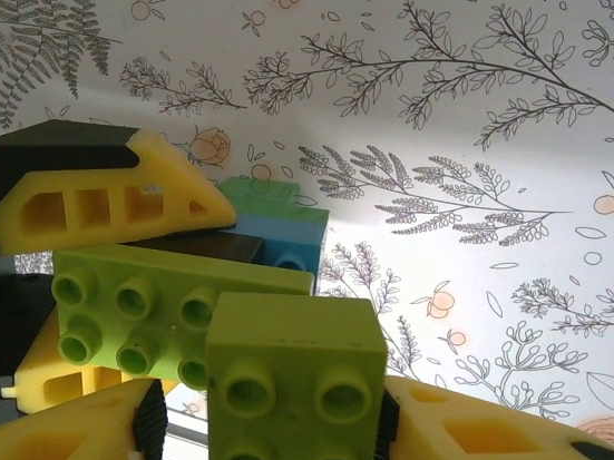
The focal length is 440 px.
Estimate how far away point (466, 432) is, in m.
0.07
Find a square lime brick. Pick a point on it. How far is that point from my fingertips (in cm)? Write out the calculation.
Where the fingertips would meet: pixel (266, 397), depth ≈ 9.3 cm
Square lime brick: pixel (296, 409), depth ≈ 7.9 cm
Ahead = object depth − fingertip depth = 7.9 − 9.3 = -1.4 cm
Right of the fingertips ≈ 0.5 cm
Down from the fingertips ≈ -0.3 cm
Straight-line distance = √(ahead² + right² + down²) = √((-1.4)² + 0.5² + (-0.3)²) = 1.5 cm
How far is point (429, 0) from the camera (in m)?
0.16
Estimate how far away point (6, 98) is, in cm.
21.3
